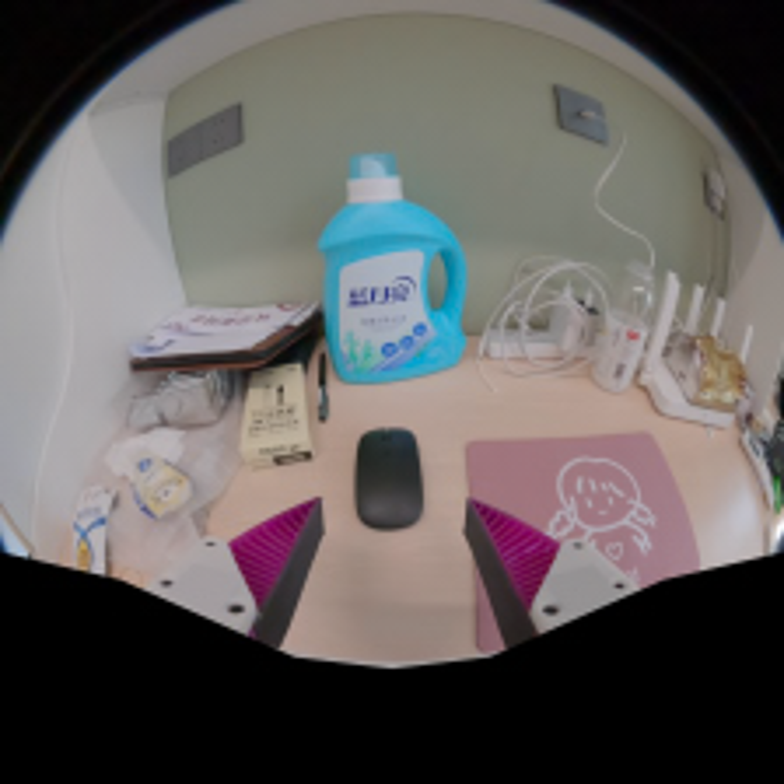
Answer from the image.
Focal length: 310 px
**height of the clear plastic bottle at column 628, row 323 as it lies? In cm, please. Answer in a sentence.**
In this pose, the height of the clear plastic bottle at column 628, row 323 is 17 cm.

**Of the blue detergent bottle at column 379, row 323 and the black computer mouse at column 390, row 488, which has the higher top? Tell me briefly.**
The one that's taller is the blue detergent bottle.

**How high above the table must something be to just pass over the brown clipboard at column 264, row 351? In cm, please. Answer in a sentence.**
The top of the brown clipboard at column 264, row 351 is 9 cm above the table.

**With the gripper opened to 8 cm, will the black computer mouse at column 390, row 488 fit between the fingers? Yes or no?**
yes

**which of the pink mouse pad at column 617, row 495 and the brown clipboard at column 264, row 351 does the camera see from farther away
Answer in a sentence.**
In terms of distance to the camera, between the pink mouse pad at column 617, row 495 and the brown clipboard at column 264, row 351 the larger belongs to the brown clipboard.

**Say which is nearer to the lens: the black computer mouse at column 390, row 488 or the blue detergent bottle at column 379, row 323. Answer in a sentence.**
Comparing how far the black computer mouse at column 390, row 488 and the blue detergent bottle at column 379, row 323 are from the camera, the nearer is the black computer mouse.

